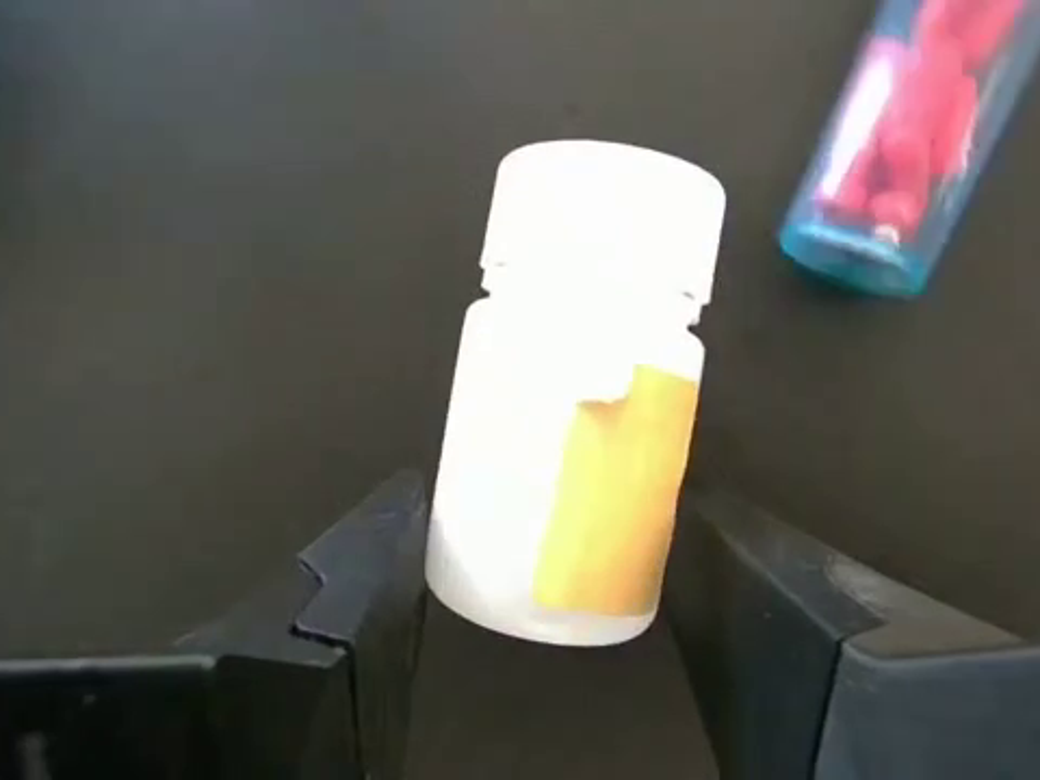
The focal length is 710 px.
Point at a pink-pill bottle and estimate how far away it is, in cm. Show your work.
Location: (924, 133)
Endpoints: (844, 91), (989, 159)
Span in the image = sqrt((989 - 844)^2 + (159 - 91)^2) = 160 px
True span: about 2.3 cm
Depth = focal length * true span / span in the image = 710 * 2.3 / 160 = 10.2 cm
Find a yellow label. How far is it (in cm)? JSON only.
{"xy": [618, 503], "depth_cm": 8.4}
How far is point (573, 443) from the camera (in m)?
0.081
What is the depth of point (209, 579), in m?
0.144
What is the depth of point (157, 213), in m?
0.155
